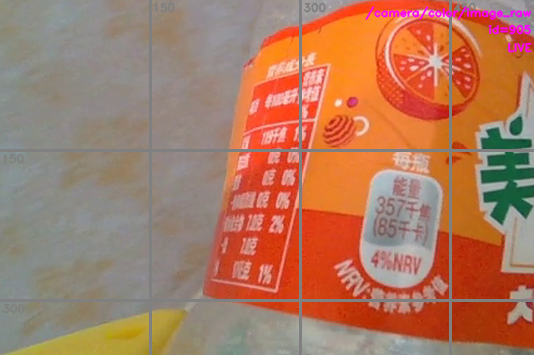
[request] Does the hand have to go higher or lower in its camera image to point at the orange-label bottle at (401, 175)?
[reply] up
